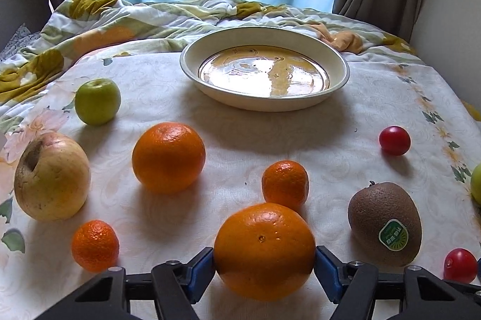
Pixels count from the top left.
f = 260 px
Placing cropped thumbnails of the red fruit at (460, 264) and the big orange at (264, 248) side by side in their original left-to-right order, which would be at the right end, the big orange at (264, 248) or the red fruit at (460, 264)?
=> the red fruit
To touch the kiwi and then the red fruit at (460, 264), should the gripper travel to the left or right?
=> right
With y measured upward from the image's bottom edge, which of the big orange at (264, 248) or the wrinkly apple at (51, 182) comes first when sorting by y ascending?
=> the big orange
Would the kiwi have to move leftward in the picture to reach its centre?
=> yes
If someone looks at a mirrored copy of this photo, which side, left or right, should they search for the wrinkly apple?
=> right
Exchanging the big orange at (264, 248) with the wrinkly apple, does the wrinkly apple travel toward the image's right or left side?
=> right
